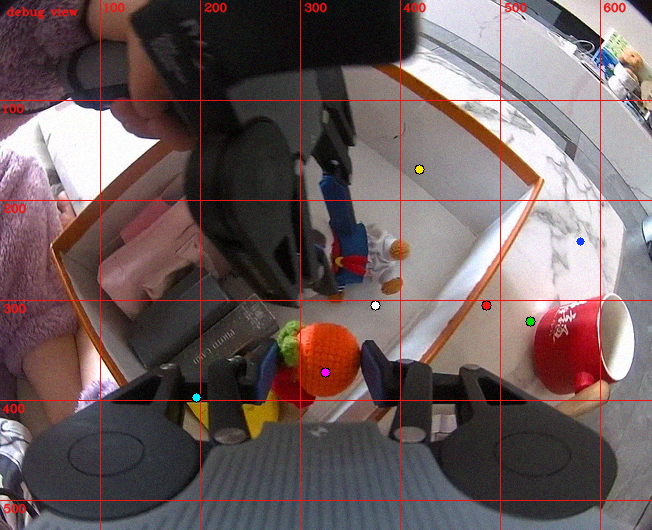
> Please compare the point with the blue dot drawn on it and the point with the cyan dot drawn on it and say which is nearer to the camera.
point with the cyan dot drawn on it
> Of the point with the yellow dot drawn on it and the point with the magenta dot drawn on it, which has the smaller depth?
point with the magenta dot drawn on it
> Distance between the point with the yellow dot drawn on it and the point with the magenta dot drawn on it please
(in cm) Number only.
23.0
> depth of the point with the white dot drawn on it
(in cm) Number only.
24.8
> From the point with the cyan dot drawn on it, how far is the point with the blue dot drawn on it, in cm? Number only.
41.1
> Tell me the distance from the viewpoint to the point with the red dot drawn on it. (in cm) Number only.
25.3
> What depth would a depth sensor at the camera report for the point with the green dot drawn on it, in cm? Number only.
24.6
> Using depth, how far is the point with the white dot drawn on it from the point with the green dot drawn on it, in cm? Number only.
15.9
